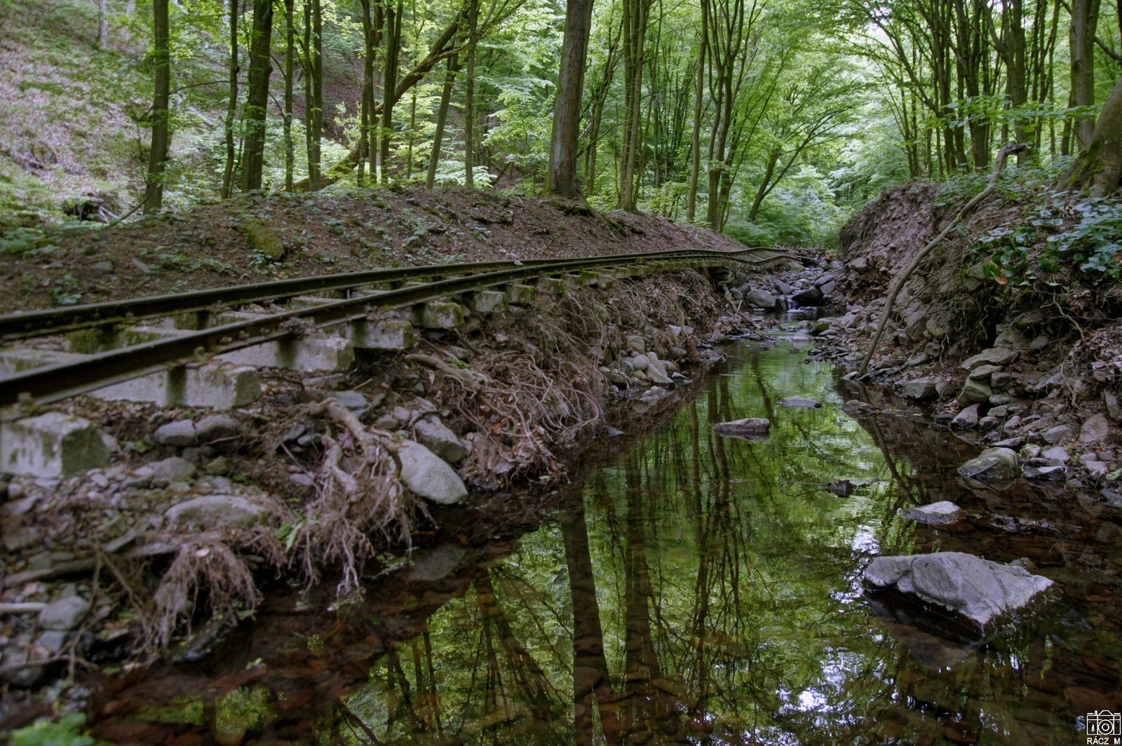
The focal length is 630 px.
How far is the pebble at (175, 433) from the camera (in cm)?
338.1
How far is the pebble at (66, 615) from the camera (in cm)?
241.0
